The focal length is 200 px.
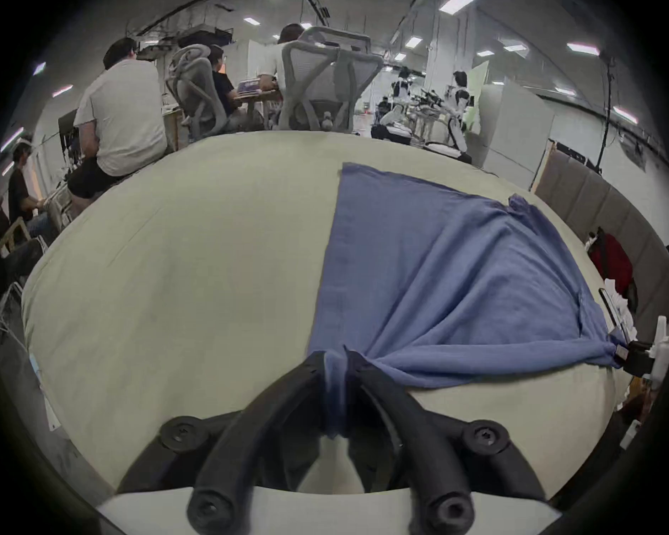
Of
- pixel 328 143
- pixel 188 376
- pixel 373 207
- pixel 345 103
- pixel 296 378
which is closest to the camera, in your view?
pixel 296 378

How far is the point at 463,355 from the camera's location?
0.388 ft

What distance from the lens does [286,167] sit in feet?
1.31

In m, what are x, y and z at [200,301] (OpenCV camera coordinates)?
(-0.117, 0.030, 0.151)

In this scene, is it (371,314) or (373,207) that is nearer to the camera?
(371,314)

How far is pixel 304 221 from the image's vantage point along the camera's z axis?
24.7 centimetres

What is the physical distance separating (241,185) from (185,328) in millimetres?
281

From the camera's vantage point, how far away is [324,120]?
2.894 ft

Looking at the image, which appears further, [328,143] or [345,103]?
[345,103]

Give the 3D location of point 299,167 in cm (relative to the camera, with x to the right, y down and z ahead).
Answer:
(-7.6, -21.5, 39.9)

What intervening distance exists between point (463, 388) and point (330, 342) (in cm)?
10.9

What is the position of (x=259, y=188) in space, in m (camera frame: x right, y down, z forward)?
(-0.128, -0.137, 0.316)

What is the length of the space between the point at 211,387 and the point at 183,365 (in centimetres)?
3.0

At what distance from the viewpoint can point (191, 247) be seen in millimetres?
199

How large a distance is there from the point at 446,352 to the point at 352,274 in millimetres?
105

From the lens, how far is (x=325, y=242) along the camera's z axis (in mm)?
220

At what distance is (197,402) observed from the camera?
0.09m

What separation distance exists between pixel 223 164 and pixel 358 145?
45.8 cm

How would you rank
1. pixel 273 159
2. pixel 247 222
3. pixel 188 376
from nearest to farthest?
pixel 188 376
pixel 247 222
pixel 273 159

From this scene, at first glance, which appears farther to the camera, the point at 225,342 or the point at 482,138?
the point at 482,138

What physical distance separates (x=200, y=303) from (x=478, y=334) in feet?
0.79

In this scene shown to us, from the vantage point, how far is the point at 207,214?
25.0cm

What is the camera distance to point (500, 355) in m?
0.11
